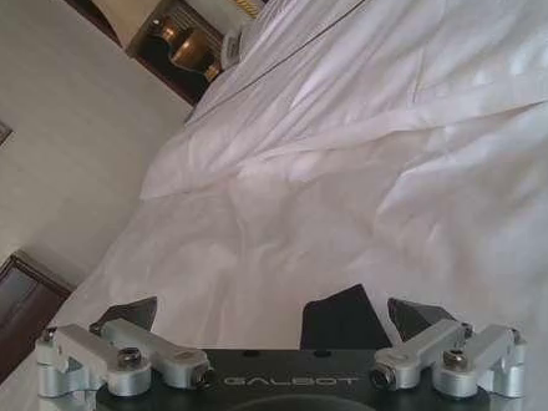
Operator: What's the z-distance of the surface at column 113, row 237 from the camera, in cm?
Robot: 343.2 cm
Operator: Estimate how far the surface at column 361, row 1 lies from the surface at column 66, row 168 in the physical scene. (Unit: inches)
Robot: 124.9 in
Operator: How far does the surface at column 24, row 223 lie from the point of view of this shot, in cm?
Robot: 319.9 cm
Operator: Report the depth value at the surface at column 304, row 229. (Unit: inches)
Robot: 15.9 in
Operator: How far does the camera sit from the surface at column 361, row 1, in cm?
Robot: 54.7 cm
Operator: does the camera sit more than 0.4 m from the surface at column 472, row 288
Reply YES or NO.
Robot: NO
